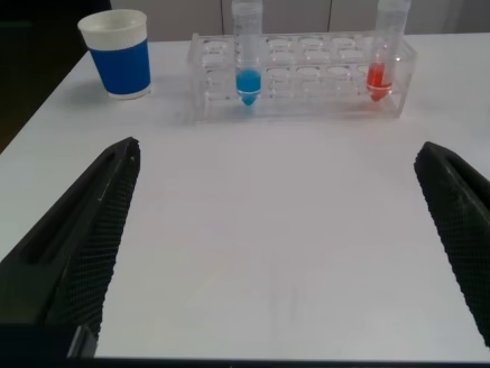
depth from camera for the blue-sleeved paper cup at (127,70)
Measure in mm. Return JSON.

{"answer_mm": 436}

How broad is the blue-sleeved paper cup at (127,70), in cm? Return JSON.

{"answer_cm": 6.3}

